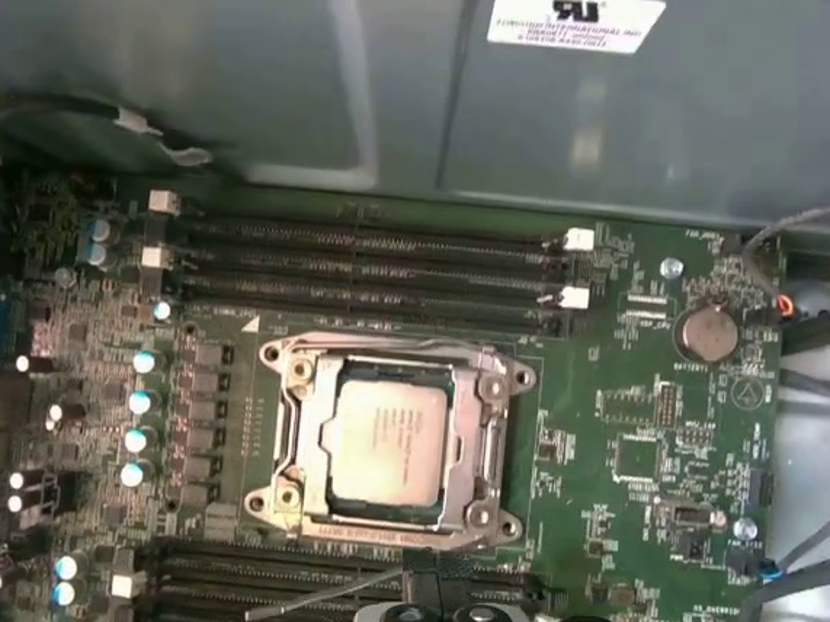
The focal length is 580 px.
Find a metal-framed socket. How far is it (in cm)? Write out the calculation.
Location: (493, 438)
Opposite edges: (276, 429), (505, 451)
Size in pixels = sqrt((505 - 276)**2 + (451 - 429)**2) = 230 px
Real size ~ 8.5 cm
Distance = focal length * real size / size in pixels = 580 * 8.5 / 230 = 21.4 cm
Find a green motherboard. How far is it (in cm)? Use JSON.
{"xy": [635, 438], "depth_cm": 21.6}
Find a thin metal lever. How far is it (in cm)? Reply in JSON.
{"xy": [323, 595], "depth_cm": 21.1}
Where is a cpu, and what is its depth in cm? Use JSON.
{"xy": [390, 435], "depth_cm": 20.8}
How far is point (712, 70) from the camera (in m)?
0.120
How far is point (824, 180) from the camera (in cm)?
17.0
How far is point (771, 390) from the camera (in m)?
0.216
